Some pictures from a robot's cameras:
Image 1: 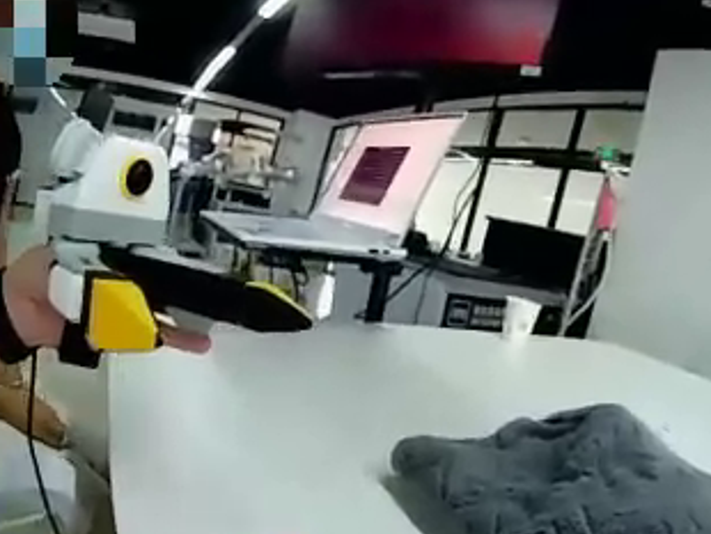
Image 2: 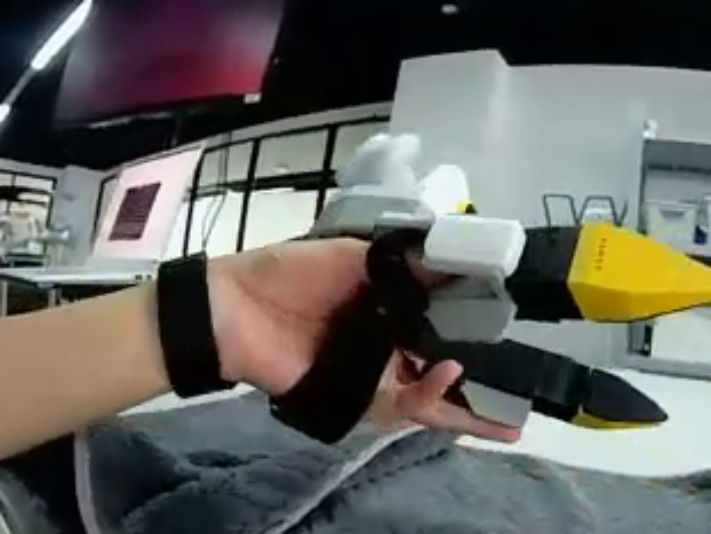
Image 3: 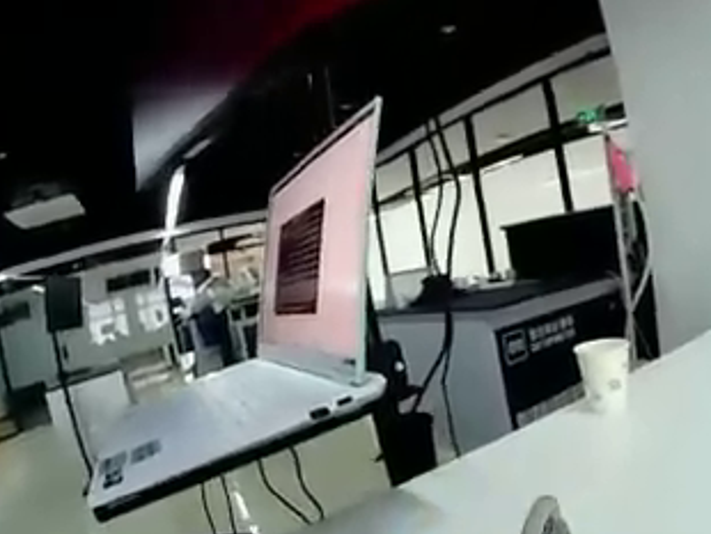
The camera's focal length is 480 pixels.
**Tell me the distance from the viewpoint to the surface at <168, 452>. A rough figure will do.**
Looks like 35 centimeters.

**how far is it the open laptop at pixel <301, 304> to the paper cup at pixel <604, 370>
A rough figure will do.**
My estimate is 38 centimeters.

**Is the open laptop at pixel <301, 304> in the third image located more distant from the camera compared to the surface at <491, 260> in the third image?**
No.

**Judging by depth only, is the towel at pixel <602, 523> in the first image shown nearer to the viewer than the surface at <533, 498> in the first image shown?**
Yes.

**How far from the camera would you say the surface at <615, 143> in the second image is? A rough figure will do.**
Approximately 260 centimeters.

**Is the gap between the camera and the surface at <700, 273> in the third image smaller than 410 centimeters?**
Yes.

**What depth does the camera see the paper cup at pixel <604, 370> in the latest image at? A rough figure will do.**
I'd say 53 centimeters.

